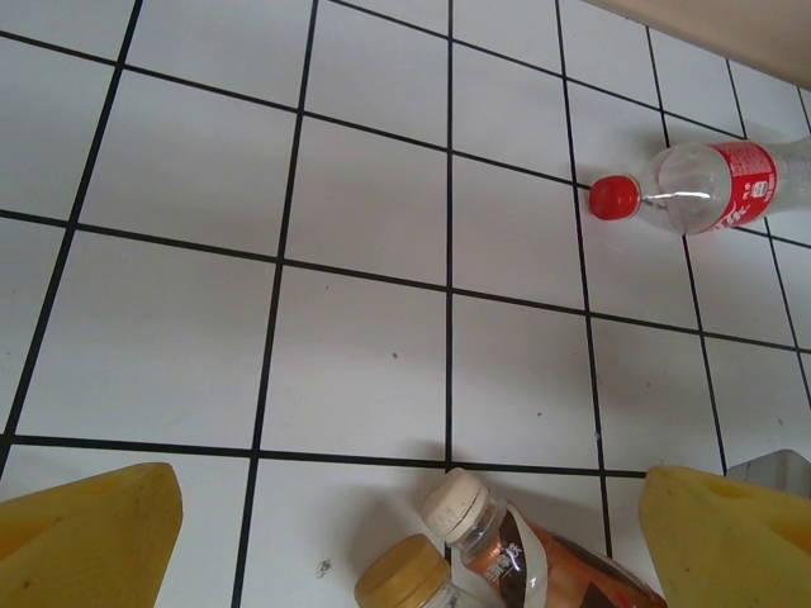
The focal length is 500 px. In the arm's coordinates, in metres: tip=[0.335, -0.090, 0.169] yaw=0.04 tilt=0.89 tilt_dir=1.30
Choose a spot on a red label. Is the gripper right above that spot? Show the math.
Red label: pixel (753, 170)
Going straight down, the gripper lands at: (284, 496)
Offset right in the picture ≈ 0.290 m
Offset up in the picture ≈ 0.212 m
Picture right, in the arm's axes = (cos(yaw), sin(yaw)) = (cos(0.04), sin(0.04)) = (0.999, 0.040)
Picture up, in the arm's axes = (-sin(yaw), cos(yaw)) = (-0.040, 0.999)
Move = offset right × picture right + offset up × picture up = 0.290 × (0.999, 0.040) + 0.212 × (-0.040, 0.999) = (0.281, 0.223) m
Goal = tip + move = (0.335, -0.090) + (0.281, 0.223) = (0.616, 0.133) m
Distance to move = √(0.281² + 0.223²) = 0.359 m
Lined up (within 0.02 m)? 0.359 ≥ 0.02, so no
